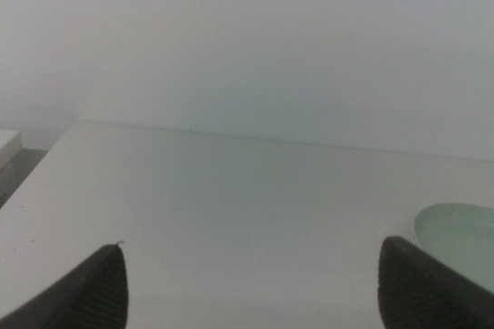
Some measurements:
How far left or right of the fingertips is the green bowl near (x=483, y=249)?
10.1 in to the right
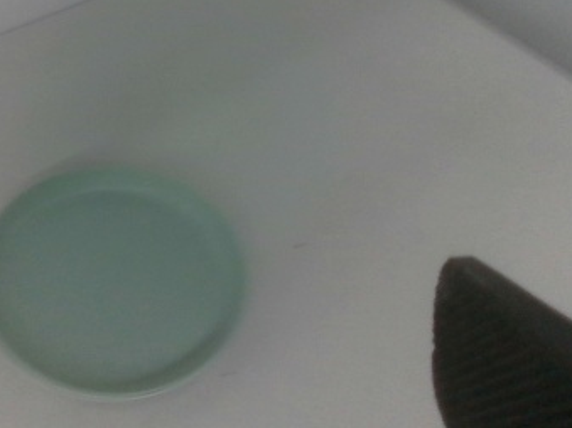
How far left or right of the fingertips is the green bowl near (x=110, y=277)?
2.1 in to the left
